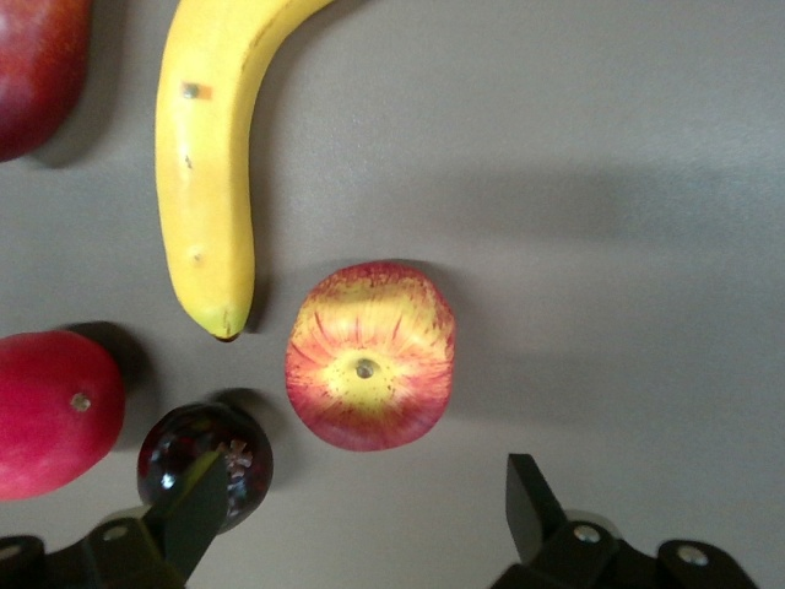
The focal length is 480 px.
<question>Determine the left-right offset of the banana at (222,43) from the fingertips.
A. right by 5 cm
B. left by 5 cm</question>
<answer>B.</answer>
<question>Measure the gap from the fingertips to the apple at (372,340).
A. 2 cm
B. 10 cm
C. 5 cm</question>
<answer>C.</answer>
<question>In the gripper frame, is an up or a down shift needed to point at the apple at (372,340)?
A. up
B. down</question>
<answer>A.</answer>
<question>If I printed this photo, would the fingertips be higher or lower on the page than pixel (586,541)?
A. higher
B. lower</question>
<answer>A.</answer>
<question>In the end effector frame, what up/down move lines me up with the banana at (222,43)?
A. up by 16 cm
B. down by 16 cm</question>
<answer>A.</answer>
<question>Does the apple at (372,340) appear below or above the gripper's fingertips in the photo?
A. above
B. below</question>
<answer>A.</answer>
